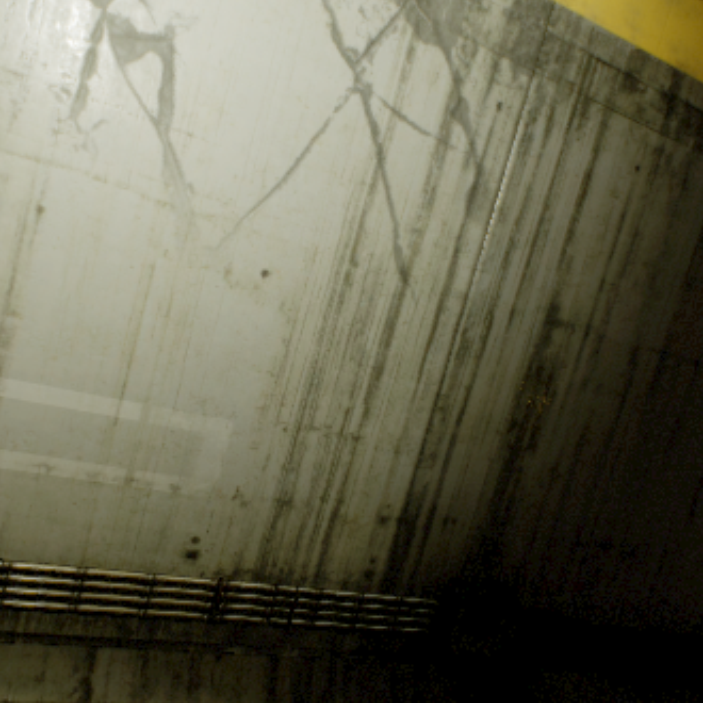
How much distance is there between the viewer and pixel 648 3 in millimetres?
5365

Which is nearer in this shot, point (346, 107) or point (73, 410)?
point (73, 410)

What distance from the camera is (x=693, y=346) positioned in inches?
244

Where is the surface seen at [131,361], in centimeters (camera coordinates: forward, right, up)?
(406, -136, -6)

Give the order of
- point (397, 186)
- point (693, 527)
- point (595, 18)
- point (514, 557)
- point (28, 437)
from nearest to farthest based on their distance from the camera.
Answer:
point (28, 437) → point (397, 186) → point (595, 18) → point (514, 557) → point (693, 527)

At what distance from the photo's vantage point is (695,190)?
19.4ft

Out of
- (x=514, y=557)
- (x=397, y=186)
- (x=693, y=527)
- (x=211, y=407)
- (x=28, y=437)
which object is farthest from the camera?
(x=693, y=527)

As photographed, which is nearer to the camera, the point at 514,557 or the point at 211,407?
the point at 211,407

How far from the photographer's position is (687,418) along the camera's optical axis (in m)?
6.33

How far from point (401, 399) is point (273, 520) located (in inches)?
49.5

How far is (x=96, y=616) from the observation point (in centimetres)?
421

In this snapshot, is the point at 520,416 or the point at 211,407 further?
the point at 520,416

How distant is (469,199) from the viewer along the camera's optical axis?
4.96 meters

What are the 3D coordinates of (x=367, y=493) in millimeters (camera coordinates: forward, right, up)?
(4981, 99, -1042)

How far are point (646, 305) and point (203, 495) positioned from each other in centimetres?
390

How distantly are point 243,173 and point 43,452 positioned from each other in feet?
6.87

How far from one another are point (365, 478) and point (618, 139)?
3.19 meters

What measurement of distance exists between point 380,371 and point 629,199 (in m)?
2.46

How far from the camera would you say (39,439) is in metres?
3.88

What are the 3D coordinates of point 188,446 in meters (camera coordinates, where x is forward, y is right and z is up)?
(4.31, -1.07, -0.62)

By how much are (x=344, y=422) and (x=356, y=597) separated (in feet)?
4.45

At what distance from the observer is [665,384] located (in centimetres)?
614

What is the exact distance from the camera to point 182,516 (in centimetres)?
436
